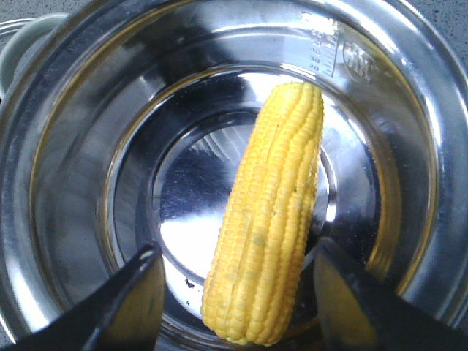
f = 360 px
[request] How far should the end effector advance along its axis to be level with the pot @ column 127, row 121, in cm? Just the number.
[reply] 14.9
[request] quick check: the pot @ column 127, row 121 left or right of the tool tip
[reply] left
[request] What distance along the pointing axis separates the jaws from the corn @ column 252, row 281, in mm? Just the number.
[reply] 51
